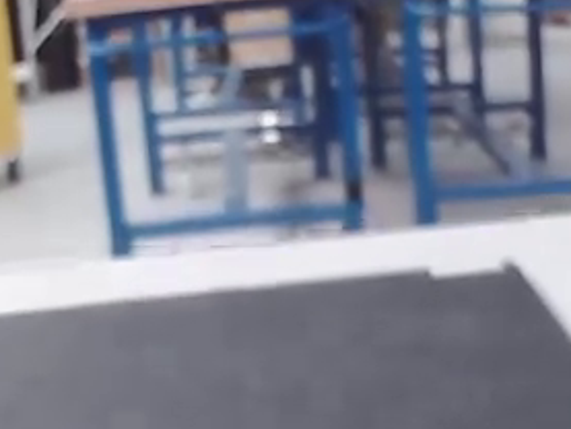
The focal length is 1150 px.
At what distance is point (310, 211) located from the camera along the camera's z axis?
3.114 meters

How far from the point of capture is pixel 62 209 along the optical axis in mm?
3826

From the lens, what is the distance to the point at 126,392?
787mm

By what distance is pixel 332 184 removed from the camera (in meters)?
3.752

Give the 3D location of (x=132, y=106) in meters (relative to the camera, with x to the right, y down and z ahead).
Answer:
(-0.700, -0.507, 5.194)

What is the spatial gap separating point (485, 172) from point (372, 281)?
2.763 m

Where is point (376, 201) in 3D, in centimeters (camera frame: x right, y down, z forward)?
(27.8, -4.2, 350.0)

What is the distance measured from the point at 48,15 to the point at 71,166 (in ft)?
7.722

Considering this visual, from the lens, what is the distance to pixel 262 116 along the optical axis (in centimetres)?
422.0

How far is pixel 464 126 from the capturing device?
13.327 ft

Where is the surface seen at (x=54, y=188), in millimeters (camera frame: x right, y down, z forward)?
(-843, -103, 4102)

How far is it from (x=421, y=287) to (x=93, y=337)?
0.273 meters

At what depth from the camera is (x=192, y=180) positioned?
3930mm

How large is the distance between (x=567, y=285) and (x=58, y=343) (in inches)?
16.58

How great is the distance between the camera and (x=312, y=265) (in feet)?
3.392

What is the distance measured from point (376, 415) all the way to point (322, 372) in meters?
0.084

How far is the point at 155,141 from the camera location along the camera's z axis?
4000mm
